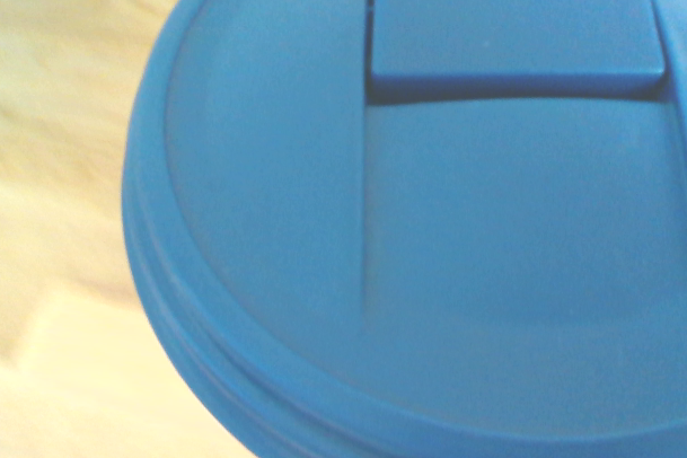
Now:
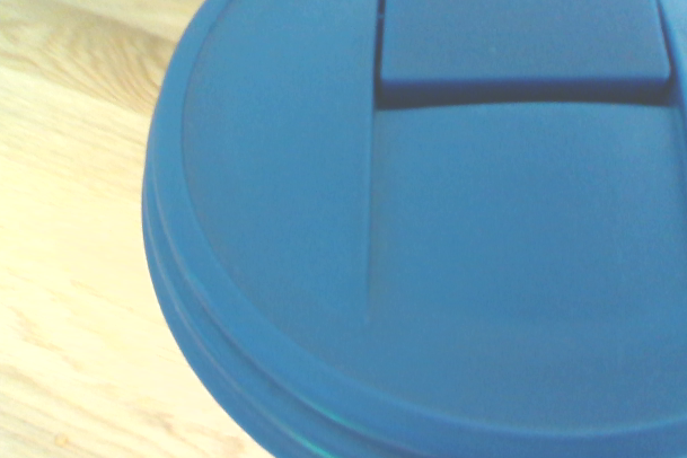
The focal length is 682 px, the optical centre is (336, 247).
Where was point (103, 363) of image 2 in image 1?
out of view
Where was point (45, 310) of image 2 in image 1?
out of view
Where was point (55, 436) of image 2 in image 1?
out of view
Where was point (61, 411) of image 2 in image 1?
out of view
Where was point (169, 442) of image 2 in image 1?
out of view
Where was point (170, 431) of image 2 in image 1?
out of view
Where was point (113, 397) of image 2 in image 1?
out of view
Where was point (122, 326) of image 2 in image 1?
out of view
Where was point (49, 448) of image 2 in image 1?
out of view
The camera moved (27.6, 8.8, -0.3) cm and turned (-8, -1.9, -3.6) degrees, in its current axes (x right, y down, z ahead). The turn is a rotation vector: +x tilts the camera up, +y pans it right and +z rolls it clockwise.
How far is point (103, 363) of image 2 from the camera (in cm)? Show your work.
Match in image 1: out of view, so can't triangulate
Depth ≈ 35.9 cm
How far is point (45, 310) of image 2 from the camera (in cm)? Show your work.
Match in image 1: out of view, so can't triangulate
Depth ≈ 36.5 cm
